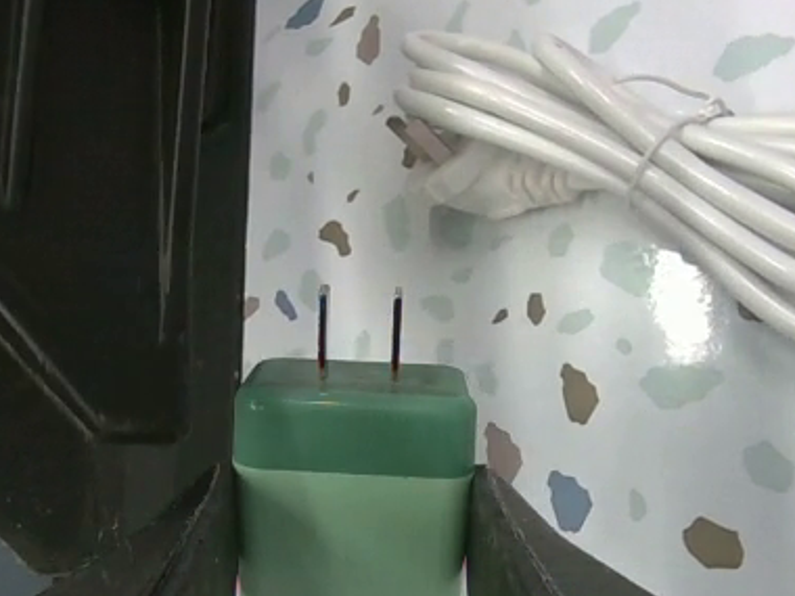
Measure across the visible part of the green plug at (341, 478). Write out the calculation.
Actual size: about 3.8 cm
Opposite edges: (240, 476), (470, 482)
Size in the image = sqrt((470 - 240)^2 + (482 - 476)^2) = 230 px
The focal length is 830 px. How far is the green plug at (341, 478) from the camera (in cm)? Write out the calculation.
Depth = focal length * actual size / size in the image = 830 * 3.8 / 230 = 13.7 cm
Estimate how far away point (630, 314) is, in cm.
24.2
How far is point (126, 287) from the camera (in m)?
0.115
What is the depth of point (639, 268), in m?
0.242
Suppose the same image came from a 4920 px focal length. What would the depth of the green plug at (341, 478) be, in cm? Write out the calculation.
Depth = focal length * actual size / size in the image = 4920 * 3.8 / 230 = 81.3 cm
